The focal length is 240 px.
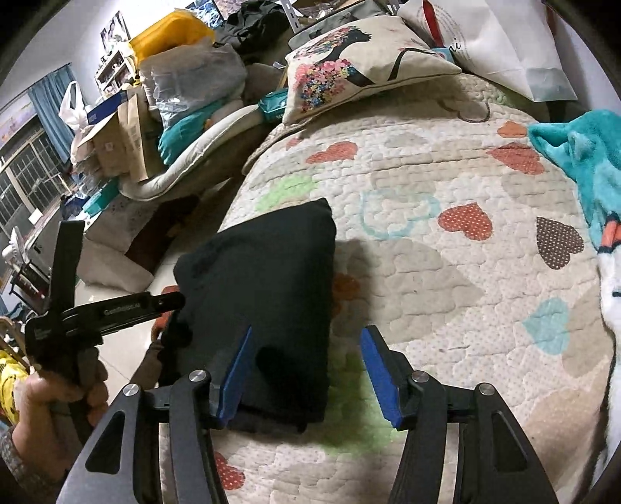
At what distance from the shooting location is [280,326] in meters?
0.144

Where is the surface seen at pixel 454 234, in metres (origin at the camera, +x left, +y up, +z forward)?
(-0.151, 0.034, 0.211)

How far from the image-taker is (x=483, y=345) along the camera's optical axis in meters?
0.139

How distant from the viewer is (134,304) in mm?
152

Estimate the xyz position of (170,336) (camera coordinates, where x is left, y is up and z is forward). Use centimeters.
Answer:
(13.7, -7.0, 20.4)

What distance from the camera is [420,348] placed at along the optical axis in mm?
160

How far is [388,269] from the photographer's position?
21.5 centimetres

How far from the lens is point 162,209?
1102 mm

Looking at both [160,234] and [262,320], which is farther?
[160,234]

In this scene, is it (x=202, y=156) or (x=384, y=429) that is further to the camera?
(x=202, y=156)

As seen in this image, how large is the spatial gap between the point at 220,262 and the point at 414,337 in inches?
6.92

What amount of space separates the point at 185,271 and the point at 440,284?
24.8cm

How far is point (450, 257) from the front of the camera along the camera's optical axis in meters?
0.198

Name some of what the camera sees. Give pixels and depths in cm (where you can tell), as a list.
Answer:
- flower-print pillow [349,66]: 33.1 cm
- white bag [501,43]
- teal blanket [582,155]
- pants [264,279]: 16.9 cm

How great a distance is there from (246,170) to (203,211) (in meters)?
0.829

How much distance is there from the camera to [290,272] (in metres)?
0.164

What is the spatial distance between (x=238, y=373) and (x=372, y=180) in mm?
294

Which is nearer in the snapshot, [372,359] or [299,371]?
[372,359]
